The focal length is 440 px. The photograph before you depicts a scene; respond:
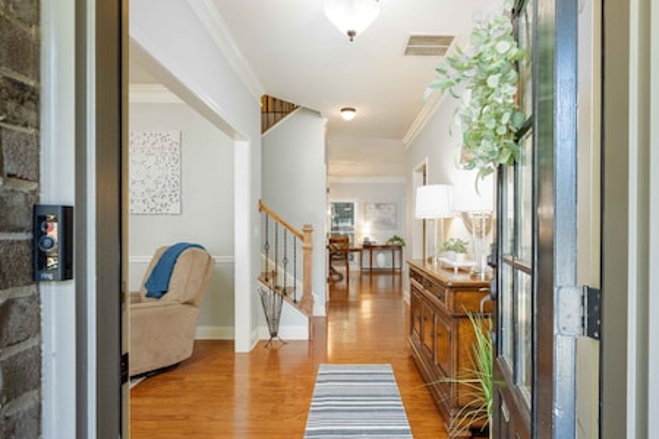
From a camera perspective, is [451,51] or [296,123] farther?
[296,123]

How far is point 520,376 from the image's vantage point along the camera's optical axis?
1.21m

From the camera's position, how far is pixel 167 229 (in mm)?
4941

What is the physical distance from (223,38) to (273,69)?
81 cm

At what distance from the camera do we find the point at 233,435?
2533mm

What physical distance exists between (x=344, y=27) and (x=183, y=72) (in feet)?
3.21

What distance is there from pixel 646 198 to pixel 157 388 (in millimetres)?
3451

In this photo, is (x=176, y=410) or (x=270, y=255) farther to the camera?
(x=270, y=255)

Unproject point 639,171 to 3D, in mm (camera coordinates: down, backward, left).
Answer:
(-75, -664, -491)

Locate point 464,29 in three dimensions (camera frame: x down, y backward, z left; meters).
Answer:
(-1.36, -3.12, -0.98)

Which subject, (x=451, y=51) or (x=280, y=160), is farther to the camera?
(x=280, y=160)

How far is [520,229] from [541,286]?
36cm

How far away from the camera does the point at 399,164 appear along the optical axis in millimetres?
10015

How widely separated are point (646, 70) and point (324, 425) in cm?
253

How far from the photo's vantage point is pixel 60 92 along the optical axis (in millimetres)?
752

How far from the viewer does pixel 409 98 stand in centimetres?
487

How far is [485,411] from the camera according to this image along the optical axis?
7.93 feet

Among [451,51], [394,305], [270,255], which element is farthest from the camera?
[394,305]

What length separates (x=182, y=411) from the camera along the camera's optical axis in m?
2.87

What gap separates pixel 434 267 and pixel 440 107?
7.03 feet

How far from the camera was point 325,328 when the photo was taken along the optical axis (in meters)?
5.10

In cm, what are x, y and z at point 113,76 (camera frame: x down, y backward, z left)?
(-27, -87, 41)

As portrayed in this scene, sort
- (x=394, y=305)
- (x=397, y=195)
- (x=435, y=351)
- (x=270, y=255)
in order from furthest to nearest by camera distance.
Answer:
(x=397, y=195), (x=394, y=305), (x=270, y=255), (x=435, y=351)
